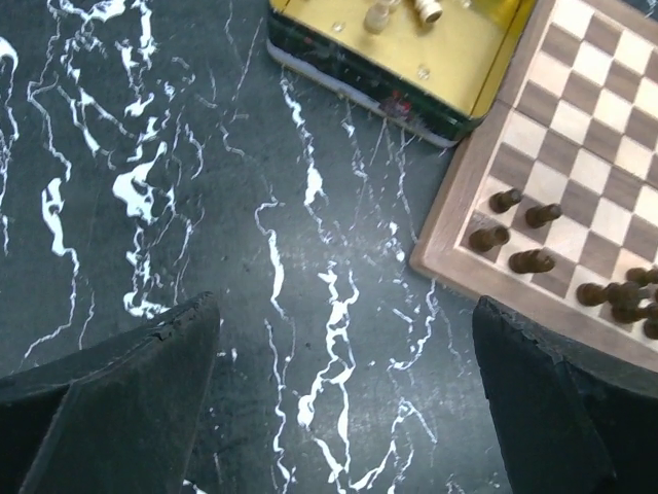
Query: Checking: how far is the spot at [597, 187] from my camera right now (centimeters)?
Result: It's about 33.7 centimeters away.
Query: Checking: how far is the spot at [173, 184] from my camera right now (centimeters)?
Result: It's about 32.2 centimeters away.
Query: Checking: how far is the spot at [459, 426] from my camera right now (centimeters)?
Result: It's about 32.4 centimeters away.
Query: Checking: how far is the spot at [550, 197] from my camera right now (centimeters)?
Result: It's about 33.1 centimeters away.
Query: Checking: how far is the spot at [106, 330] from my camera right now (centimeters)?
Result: It's about 30.3 centimeters away.
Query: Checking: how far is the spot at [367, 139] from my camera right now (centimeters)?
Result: It's about 34.5 centimeters away.
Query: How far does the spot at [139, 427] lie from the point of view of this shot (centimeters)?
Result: The depth is 9.5 centimeters.
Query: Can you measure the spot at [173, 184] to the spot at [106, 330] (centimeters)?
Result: Close to 10.9 centimeters.
